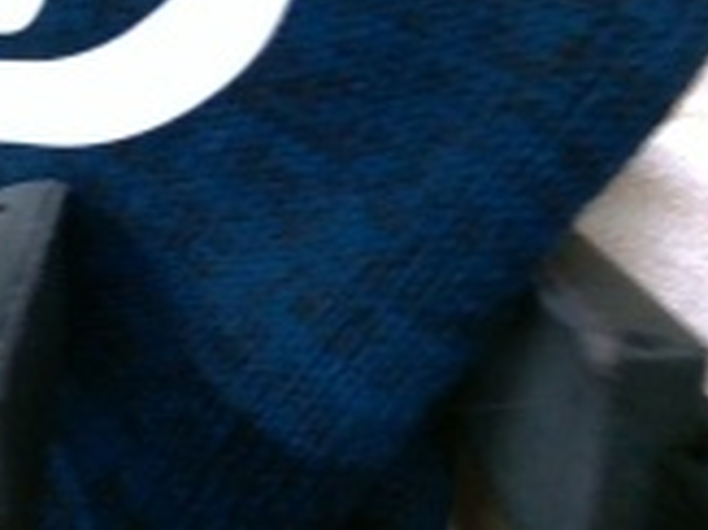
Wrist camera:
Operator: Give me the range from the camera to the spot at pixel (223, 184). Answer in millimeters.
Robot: 86 millimeters.
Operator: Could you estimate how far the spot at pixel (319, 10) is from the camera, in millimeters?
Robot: 82 millimeters.
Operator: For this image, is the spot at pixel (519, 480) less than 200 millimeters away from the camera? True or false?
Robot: True.
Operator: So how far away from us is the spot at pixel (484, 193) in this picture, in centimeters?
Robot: 7.9 centimeters.
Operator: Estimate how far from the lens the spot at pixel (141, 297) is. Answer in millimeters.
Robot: 88 millimeters.
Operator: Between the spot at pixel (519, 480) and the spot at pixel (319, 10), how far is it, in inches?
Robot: 1.7 inches.
